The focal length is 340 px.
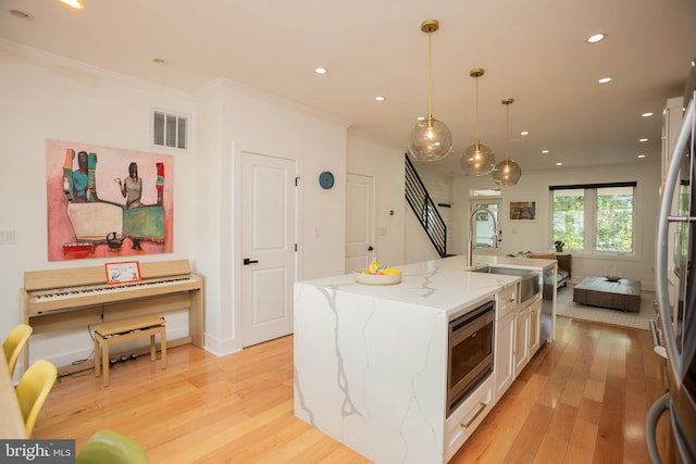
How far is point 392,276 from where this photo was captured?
229 cm

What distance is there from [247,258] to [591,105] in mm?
4308

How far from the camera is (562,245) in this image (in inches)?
330

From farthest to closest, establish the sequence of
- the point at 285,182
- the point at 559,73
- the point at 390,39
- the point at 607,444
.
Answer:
the point at 285,182 > the point at 559,73 > the point at 390,39 > the point at 607,444

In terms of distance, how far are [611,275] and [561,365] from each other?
609cm

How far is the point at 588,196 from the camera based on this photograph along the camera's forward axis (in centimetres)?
816

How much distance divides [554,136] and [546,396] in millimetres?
4249

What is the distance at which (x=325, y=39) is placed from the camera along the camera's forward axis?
2.65m

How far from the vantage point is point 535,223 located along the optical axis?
8.73 meters

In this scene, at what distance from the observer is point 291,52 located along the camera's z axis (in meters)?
2.86

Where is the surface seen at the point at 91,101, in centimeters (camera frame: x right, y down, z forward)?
(-237, -121, 319)

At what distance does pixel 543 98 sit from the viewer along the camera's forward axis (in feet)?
12.5

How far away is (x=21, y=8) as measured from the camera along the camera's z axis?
229 cm

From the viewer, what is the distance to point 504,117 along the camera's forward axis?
4.55 metres

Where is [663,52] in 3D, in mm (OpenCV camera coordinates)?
(2530, -1437, 2760)

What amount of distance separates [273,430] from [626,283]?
6.74 m

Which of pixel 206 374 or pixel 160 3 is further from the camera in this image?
pixel 206 374

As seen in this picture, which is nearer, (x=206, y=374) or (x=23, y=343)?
(x=23, y=343)

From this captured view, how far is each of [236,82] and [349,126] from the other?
6.19 feet

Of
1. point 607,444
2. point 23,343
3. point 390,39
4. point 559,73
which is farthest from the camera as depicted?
point 559,73

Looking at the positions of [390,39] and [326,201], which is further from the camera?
[326,201]

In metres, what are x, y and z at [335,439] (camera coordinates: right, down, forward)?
(-0.08, 1.29, 2.14)

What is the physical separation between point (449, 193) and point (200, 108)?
307 inches
